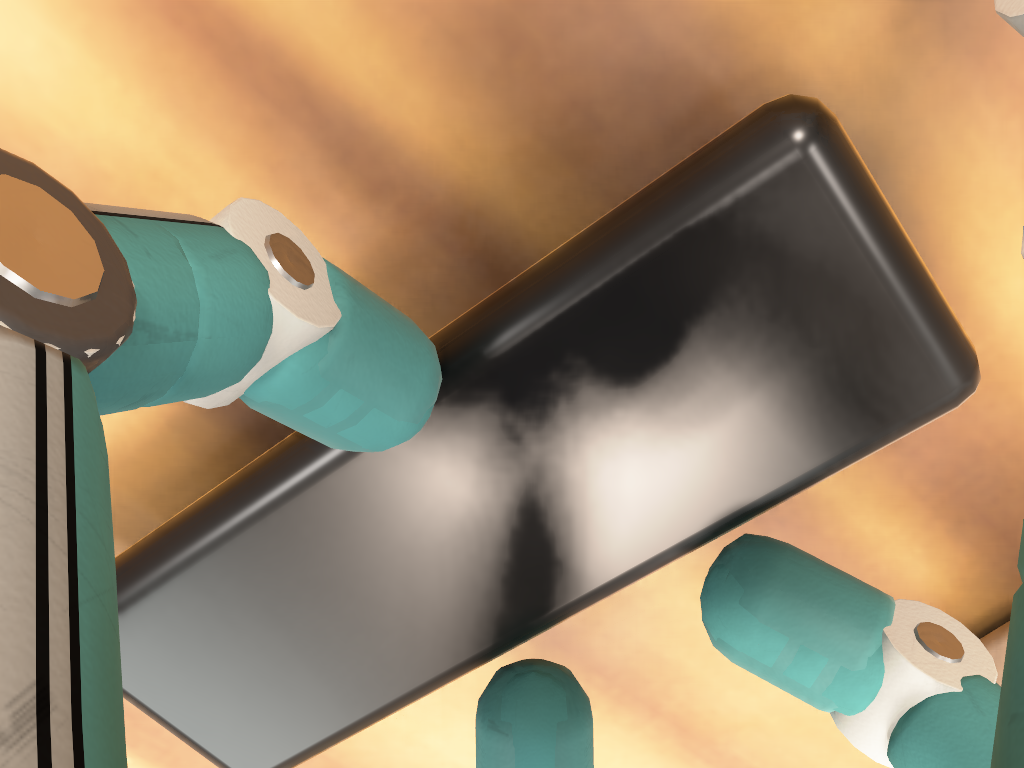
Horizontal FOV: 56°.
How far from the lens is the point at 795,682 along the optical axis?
128mm

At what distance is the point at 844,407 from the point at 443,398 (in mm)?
52

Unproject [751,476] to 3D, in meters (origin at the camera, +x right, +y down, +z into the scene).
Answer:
(0.033, 0.013, 0.130)

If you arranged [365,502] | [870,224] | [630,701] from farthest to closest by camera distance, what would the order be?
[630,701], [365,502], [870,224]

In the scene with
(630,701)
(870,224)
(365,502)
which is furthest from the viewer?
(630,701)

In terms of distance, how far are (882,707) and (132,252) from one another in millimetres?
106

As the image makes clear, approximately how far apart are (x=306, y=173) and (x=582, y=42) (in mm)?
42

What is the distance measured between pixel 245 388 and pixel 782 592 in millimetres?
74

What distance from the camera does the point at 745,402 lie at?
0.407ft

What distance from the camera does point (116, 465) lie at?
0.160 metres

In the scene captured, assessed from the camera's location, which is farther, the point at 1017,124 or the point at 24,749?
the point at 1017,124

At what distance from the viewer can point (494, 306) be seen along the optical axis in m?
0.122

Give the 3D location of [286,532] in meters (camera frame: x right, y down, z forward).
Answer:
(-0.032, 0.021, 0.137)

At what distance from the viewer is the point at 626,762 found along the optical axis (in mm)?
197

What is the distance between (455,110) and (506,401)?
40 mm

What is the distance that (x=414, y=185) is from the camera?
0.443ft

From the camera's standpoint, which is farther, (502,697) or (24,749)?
(502,697)

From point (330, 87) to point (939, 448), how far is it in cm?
11.1

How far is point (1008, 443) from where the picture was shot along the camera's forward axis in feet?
0.512

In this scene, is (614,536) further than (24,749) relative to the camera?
Yes

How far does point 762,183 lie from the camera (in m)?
0.109

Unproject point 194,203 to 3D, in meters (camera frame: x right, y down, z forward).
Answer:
(-0.045, -0.026, 0.137)

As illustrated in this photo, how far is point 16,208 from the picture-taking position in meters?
0.065
